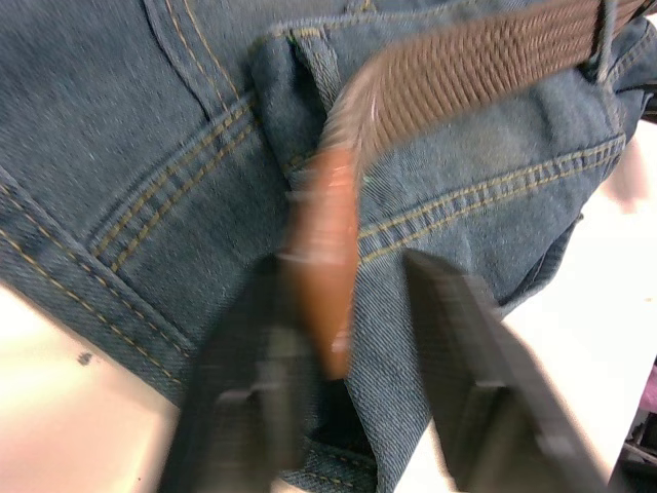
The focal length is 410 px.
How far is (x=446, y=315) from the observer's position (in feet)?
0.227

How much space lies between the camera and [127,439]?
0.109 metres

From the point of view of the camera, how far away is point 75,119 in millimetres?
102

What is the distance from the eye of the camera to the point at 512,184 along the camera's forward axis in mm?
161

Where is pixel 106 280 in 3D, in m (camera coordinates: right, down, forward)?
(-0.057, 0.009, 0.104)

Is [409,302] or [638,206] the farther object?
[638,206]

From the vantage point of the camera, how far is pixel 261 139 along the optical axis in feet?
0.410

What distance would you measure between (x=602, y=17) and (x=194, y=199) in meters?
0.208

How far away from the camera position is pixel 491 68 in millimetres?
148

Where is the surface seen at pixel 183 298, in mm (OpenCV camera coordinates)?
(-40, 15, 113)

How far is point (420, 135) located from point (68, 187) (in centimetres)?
10.6

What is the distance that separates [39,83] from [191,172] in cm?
4.1

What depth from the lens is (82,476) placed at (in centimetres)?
10.4

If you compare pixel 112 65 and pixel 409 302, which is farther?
pixel 112 65

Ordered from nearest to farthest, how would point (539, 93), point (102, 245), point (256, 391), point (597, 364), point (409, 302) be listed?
point (256, 391), point (409, 302), point (102, 245), point (539, 93), point (597, 364)

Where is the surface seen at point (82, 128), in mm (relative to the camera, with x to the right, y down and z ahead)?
(-63, -30, 103)

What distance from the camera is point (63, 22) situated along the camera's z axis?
10.2cm

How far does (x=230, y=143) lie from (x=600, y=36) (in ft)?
0.606

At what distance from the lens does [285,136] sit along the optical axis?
122 millimetres

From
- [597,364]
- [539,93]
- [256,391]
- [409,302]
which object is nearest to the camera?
[256,391]

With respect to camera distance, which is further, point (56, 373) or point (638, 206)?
point (638, 206)

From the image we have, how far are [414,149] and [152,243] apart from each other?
0.286ft

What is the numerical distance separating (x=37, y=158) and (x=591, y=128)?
0.211m
